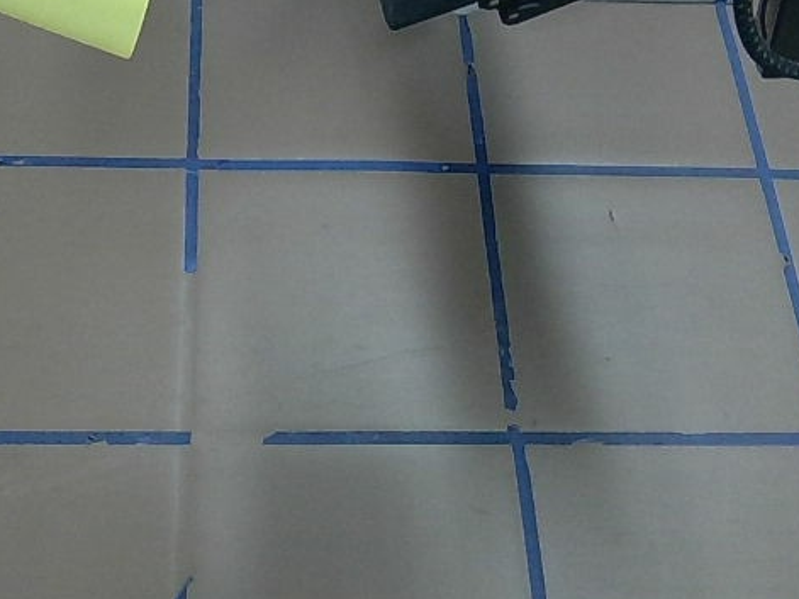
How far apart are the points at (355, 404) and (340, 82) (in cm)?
30.5
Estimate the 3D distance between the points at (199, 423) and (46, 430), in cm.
11.0
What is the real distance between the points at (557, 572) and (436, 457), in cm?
11.4
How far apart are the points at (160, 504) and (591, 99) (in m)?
0.51
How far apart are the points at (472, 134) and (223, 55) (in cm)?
22.7
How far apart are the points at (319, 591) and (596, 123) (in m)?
0.47
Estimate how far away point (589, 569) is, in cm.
81.9
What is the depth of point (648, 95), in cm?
103.2
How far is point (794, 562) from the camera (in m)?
0.83
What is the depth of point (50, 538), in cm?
80.9
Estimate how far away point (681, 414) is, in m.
0.88
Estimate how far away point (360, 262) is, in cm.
93.3
